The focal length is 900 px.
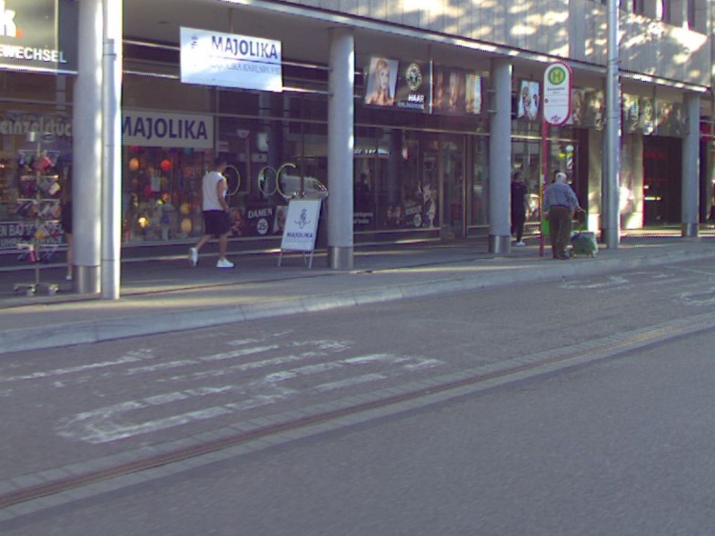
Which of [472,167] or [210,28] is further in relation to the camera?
[472,167]

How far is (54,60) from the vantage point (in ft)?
34.0

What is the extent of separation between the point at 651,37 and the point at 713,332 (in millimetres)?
14539

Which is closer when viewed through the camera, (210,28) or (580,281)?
(210,28)

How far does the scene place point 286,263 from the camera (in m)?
14.8

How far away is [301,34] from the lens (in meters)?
15.9

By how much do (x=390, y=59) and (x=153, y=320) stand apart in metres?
8.24

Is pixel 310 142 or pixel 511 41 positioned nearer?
pixel 511 41

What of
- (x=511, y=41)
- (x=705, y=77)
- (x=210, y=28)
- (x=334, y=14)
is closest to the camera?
(x=210, y=28)

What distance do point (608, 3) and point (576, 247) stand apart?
6.35 metres

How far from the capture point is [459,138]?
25492mm

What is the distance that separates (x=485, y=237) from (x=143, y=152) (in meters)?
8.74

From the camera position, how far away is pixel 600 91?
2224 cm

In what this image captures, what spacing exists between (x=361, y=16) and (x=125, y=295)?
6.54m

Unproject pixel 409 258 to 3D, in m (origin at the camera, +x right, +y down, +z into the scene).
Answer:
(0.85, -0.17, 16.38)

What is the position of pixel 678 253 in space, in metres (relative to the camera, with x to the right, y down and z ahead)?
(6.20, -0.35, 19.65)

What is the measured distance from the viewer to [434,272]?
44.8 feet

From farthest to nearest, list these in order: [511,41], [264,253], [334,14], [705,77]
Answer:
1. [705,77]
2. [511,41]
3. [264,253]
4. [334,14]

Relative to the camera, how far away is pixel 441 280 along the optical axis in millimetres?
13103

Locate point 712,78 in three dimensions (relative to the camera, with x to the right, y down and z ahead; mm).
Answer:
(9421, -5021, 26523)

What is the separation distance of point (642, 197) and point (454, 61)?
13.6 m

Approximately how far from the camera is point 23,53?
10034mm

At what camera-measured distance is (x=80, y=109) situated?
35.2ft
